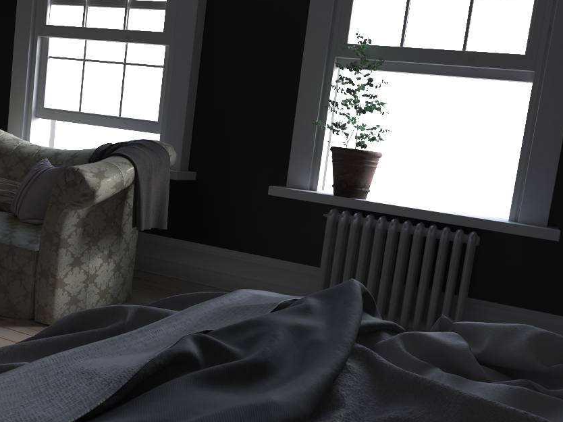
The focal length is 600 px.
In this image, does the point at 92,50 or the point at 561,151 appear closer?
the point at 561,151

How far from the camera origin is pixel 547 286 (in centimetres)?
401

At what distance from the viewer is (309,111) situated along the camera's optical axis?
14.6 ft

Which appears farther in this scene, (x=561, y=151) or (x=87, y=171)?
(x=561, y=151)

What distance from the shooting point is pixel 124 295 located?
161 inches

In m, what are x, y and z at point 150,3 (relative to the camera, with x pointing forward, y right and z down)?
(4.96, -1.08, -1.70)

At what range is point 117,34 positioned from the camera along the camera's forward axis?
16.6 ft

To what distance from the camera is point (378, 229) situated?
13.2 ft

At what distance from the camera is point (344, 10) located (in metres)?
4.33

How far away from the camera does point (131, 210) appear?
4.00 meters

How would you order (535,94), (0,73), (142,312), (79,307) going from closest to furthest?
(142,312)
(79,307)
(535,94)
(0,73)

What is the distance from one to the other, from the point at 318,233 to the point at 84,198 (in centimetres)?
189

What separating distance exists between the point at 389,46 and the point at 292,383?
349 centimetres

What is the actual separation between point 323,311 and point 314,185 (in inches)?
114

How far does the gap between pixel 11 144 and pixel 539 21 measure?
4.05 meters

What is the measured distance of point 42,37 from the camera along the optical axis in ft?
17.8

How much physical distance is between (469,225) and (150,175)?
81.7 inches

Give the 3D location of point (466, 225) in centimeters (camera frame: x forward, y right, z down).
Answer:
(391, 121, 10)

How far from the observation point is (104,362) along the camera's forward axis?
1.20 m

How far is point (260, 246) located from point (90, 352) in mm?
3538

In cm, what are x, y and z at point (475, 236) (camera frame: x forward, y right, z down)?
(385, 126, 17)

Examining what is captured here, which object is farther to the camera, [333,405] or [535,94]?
[535,94]

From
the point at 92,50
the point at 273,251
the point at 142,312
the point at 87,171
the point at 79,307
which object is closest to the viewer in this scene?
the point at 142,312
